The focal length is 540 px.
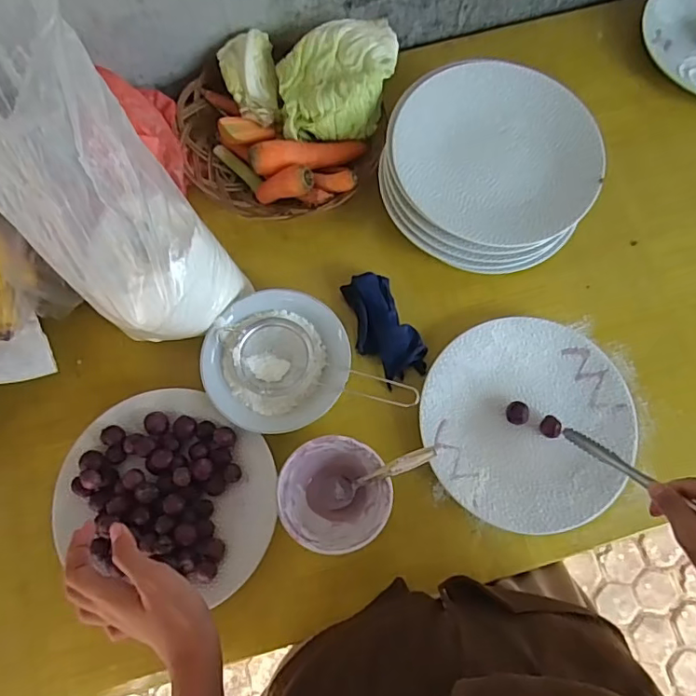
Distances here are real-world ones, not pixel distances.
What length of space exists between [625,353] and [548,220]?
165 mm

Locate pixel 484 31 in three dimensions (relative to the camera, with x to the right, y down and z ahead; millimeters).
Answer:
(174, -406, 688)

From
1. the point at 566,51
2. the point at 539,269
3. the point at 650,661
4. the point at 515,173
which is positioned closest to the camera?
the point at 515,173

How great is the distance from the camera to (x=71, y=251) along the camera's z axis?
1.314ft

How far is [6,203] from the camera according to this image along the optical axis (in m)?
0.362

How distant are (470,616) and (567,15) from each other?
0.711 meters

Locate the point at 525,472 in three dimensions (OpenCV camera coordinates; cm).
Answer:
(16.9, 11.9, 50.9)

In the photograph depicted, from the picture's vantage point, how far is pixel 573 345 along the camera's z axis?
53.2 cm

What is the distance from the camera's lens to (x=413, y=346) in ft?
1.740

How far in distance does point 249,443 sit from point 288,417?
0.145 feet

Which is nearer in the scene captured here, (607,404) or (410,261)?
(607,404)

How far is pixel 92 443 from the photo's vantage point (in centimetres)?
50.8

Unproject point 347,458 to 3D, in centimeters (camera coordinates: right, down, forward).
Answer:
(-0.1, 10.2, 49.2)

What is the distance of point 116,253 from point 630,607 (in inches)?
52.18

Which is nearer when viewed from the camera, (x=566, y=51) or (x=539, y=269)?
(x=539, y=269)

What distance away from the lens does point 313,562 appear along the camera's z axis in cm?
49.0

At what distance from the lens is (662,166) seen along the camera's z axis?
1.995 ft

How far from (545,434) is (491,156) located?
0.914ft

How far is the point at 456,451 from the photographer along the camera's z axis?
0.511 meters

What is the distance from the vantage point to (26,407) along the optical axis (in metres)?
0.543

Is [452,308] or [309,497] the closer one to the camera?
[309,497]

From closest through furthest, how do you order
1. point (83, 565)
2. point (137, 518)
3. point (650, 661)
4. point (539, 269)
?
point (83, 565) → point (137, 518) → point (539, 269) → point (650, 661)

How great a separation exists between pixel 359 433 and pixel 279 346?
0.391 feet
